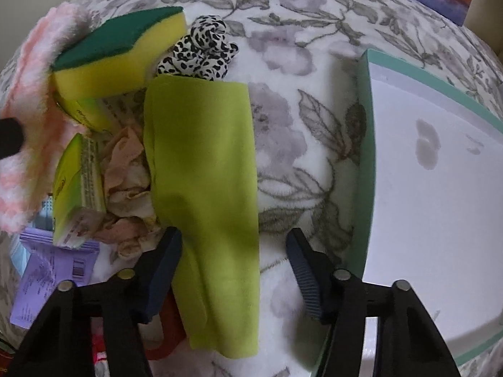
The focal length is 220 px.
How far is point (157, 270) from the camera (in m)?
0.078
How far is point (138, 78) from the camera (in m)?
0.110
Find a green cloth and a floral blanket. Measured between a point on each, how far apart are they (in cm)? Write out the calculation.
Green cloth: pixel (199, 131), depth: about 11.5 cm
Floral blanket: pixel (300, 25), depth: about 17.2 cm
Difference across the image: about 14.8 cm
Depth difference = 17.2 - 11.5 = 5.7 cm
Distance = sqrt(difference across the image^2 + depth difference^2) = sqrt(14.8^2 + 5.7^2) = 15.9 cm
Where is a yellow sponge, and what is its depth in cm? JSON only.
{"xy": [113, 61], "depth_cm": 9.5}
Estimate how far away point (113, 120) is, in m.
0.131
